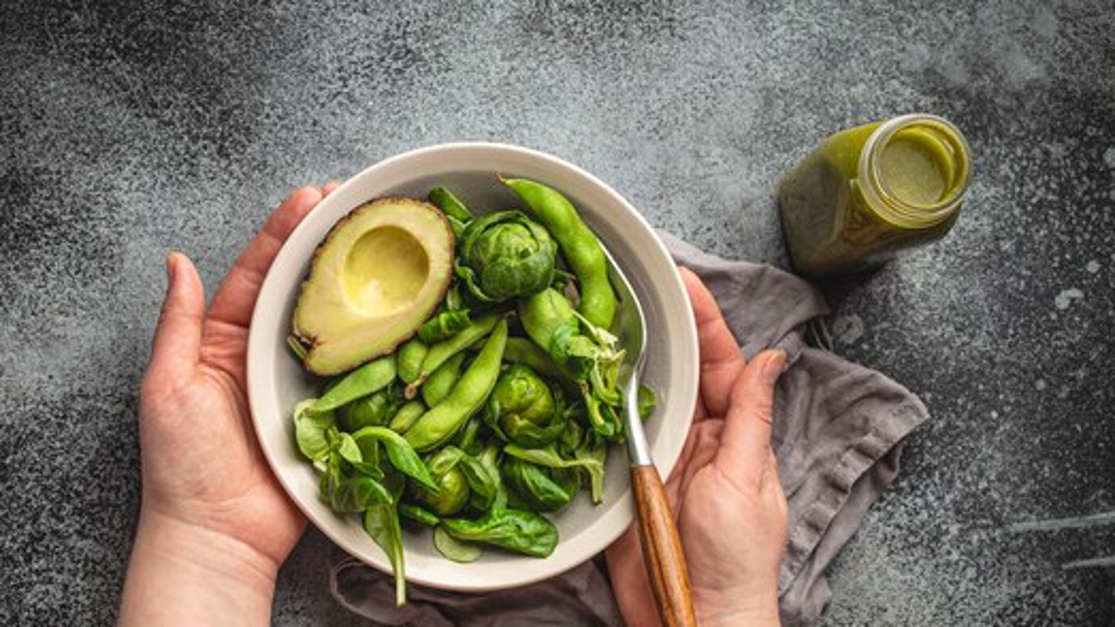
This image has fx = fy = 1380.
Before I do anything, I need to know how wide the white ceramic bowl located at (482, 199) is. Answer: 0.211 m.
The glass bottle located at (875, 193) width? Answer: 0.064 m.
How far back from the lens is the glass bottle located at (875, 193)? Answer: 0.658 m.
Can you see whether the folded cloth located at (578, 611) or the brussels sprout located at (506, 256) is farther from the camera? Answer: The folded cloth.
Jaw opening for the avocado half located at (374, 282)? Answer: 0.059 m.
